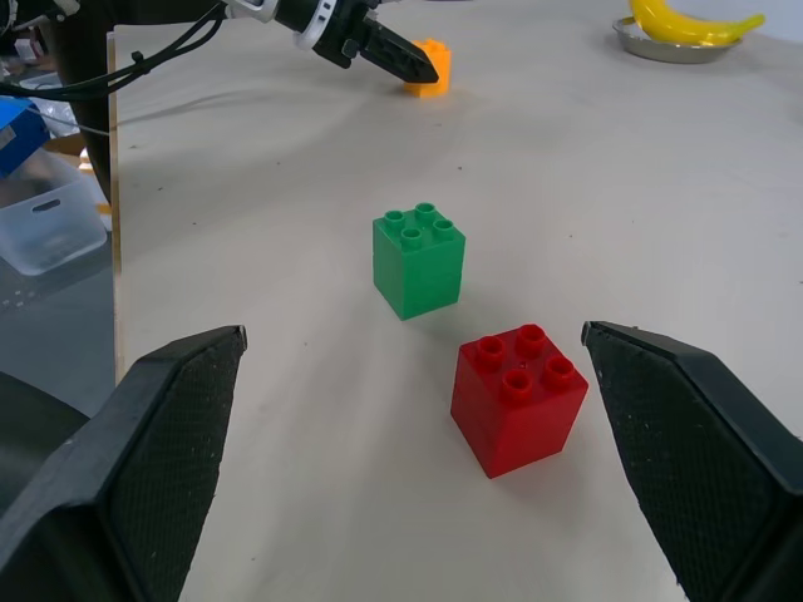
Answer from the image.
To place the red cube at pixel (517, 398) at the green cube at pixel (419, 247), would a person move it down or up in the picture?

Up

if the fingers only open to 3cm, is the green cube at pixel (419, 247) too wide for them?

Yes

